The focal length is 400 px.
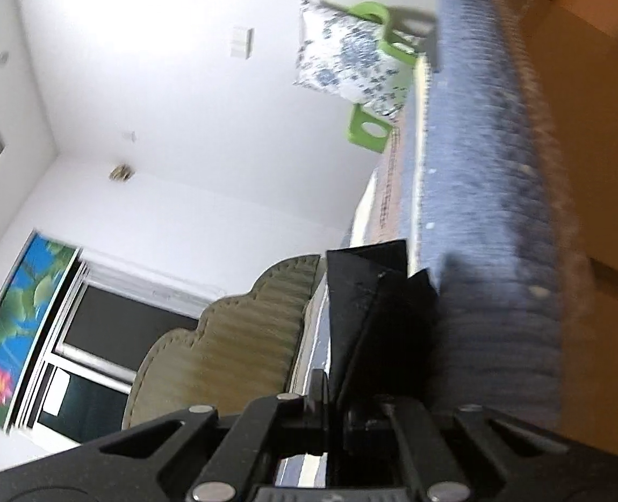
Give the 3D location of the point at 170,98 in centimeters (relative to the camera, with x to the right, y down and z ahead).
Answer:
(-79.5, -87.6, 208.9)

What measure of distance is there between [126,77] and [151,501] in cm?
246.5

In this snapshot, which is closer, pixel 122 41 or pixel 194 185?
pixel 122 41

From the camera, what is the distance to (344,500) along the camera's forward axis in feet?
0.170

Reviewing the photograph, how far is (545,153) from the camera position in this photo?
25.4 centimetres

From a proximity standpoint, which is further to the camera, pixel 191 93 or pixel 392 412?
pixel 191 93

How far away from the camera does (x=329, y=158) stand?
7.055ft

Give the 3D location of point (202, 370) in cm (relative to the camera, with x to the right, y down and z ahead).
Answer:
(-57.2, 62.5, 201.9)

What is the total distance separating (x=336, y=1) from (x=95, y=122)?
182.0 centimetres

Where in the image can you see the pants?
(378, 326)

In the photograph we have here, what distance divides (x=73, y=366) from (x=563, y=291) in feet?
8.024

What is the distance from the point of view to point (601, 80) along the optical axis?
1.324ft

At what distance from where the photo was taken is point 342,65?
1437 mm

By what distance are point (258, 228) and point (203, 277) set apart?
0.487m

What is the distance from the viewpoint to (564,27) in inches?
19.40

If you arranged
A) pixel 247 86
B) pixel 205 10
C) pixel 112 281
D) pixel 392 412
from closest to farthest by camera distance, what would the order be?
pixel 392 412, pixel 205 10, pixel 247 86, pixel 112 281

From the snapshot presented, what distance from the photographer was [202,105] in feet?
6.825

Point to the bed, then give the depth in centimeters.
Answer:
(495, 240), 21.5 centimeters

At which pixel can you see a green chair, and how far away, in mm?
(369, 136), 1576 mm

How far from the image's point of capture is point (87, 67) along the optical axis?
200.0 centimetres
